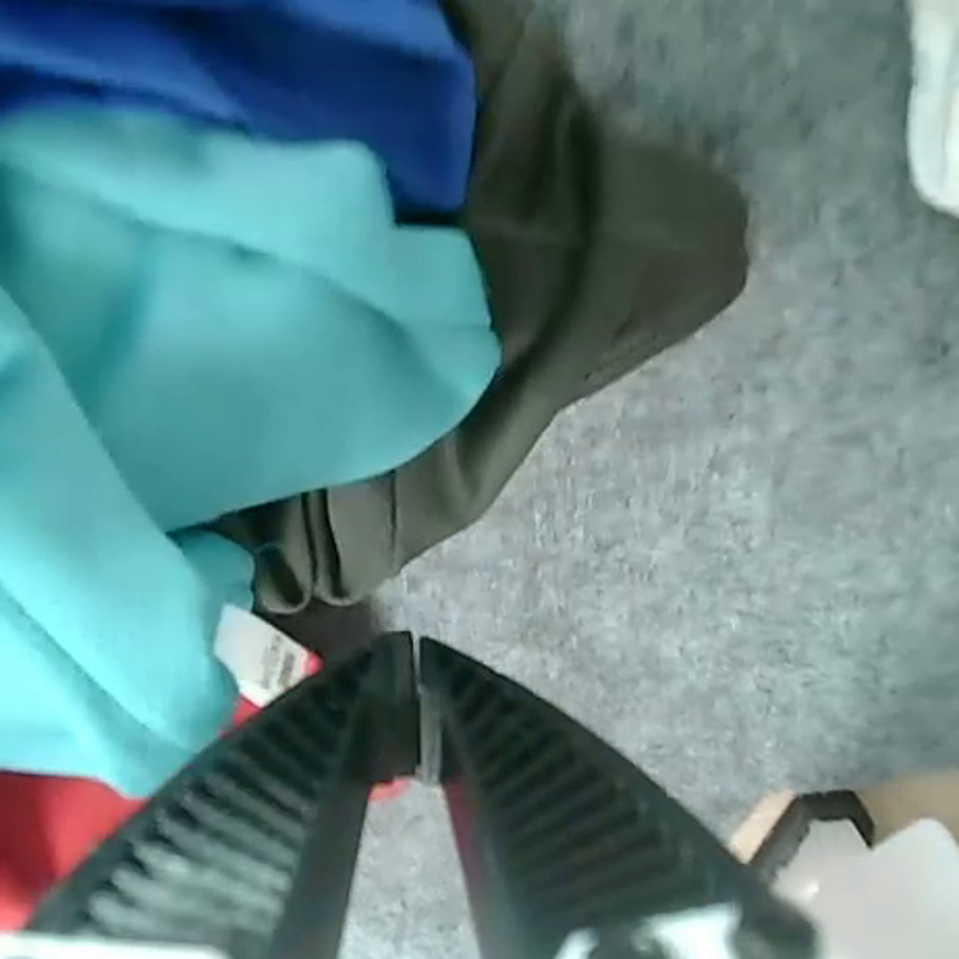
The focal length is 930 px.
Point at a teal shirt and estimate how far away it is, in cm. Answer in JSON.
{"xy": [96, 333], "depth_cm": 11.7}
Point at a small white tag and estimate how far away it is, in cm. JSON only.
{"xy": [266, 663], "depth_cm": 13.4}
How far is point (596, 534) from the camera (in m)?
0.217
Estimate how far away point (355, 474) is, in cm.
15.2
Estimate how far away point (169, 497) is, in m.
0.127
